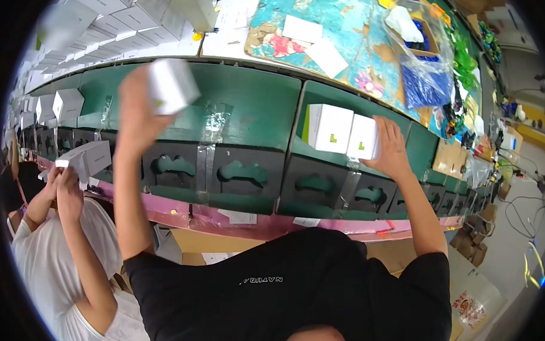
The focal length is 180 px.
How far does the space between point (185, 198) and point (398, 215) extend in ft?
2.425

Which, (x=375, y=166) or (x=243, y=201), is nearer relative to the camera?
(x=375, y=166)

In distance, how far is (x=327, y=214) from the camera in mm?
564

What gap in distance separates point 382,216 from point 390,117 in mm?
354

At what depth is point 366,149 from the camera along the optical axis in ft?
1.261

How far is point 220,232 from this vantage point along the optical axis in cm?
66.6

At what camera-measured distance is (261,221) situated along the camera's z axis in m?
0.658

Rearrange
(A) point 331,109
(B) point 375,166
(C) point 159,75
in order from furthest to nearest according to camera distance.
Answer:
(B) point 375,166 → (A) point 331,109 → (C) point 159,75

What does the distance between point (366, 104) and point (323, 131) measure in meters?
0.227

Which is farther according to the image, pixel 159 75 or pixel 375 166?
pixel 375 166

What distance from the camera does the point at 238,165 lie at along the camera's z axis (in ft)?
1.617

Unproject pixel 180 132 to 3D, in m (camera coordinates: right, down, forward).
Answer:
(-0.253, -0.103, 0.452)

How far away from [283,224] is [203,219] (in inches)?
11.87

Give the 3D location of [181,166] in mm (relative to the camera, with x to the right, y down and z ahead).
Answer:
(-244, -11, 453)

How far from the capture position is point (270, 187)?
1.591ft

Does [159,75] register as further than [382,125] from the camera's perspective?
No

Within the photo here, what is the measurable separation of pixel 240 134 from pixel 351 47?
391 mm

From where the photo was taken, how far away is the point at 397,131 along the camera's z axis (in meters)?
0.354

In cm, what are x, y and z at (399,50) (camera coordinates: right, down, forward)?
(38.0, -36.8, 36.8)

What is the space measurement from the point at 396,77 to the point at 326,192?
0.431m

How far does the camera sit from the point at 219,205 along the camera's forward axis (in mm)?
497

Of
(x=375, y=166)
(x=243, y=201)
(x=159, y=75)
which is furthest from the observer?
(x=243, y=201)

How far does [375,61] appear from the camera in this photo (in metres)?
0.402
